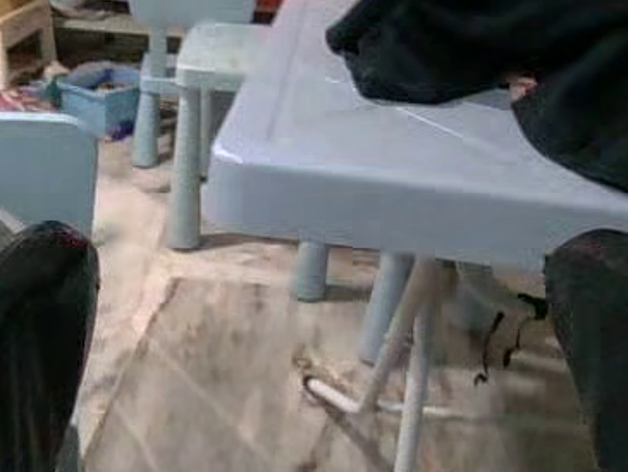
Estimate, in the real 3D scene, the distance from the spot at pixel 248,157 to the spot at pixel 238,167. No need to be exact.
7 mm
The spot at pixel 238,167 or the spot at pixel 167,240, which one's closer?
the spot at pixel 238,167
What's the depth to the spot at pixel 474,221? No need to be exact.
334 mm
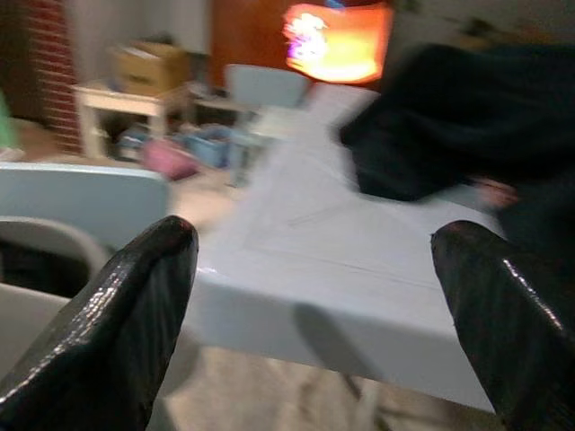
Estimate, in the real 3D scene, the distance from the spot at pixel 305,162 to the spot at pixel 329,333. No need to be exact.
188 mm
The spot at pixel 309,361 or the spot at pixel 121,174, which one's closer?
the spot at pixel 309,361
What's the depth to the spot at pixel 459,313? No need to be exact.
88 mm
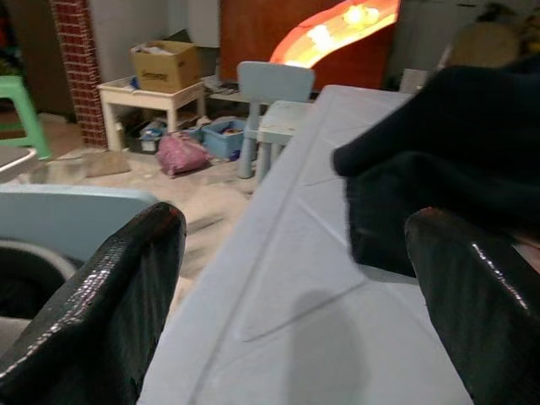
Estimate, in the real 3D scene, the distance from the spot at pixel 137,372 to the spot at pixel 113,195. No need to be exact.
400 mm
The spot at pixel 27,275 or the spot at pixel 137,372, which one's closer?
the spot at pixel 137,372
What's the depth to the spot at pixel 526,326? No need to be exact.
61 mm
